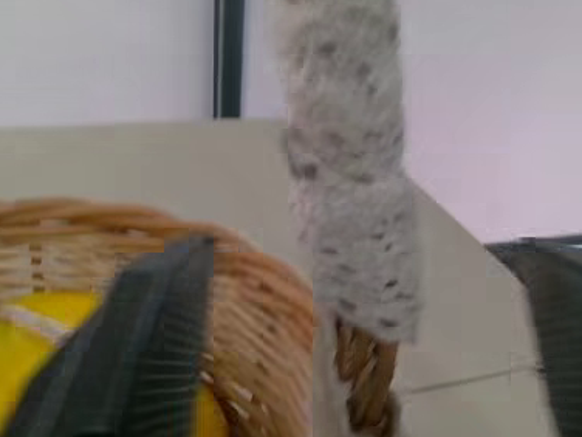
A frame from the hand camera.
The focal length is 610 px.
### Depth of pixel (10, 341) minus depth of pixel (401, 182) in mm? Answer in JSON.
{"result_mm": 122}

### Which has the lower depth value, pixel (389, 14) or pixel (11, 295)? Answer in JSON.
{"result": "pixel (389, 14)"}

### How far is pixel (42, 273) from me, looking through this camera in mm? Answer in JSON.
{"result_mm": 234}

